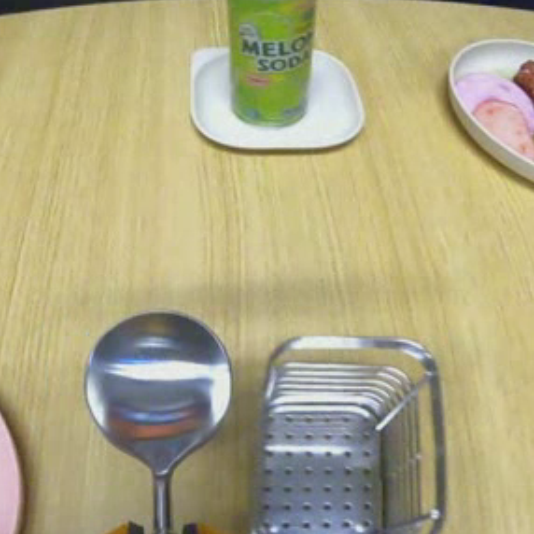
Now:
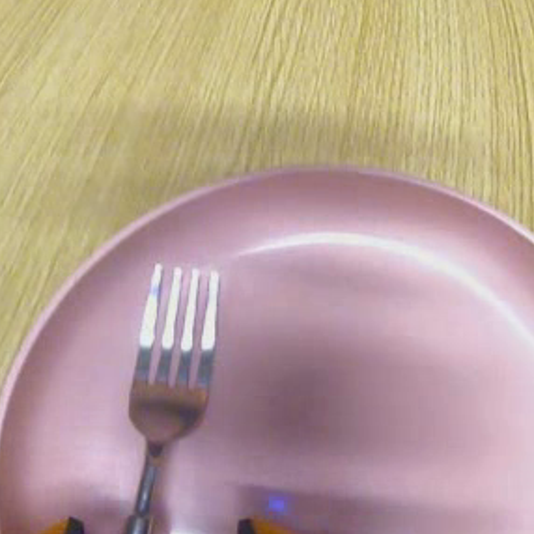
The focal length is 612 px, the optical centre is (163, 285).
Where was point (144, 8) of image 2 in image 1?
out of view
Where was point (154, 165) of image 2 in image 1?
out of view
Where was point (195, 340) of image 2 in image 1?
out of view
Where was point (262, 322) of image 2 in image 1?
out of view
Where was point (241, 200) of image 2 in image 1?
out of view
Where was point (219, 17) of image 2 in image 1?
out of view
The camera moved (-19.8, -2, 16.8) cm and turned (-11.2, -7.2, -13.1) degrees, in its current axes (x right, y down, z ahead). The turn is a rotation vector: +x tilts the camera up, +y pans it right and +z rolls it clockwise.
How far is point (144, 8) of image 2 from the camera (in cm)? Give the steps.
Same point in image 1: out of view, so can't triangulate
Depth ≈ 28.8 cm
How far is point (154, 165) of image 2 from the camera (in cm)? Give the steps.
Same point in image 1: out of view, so can't triangulate
Depth ≈ 24.4 cm
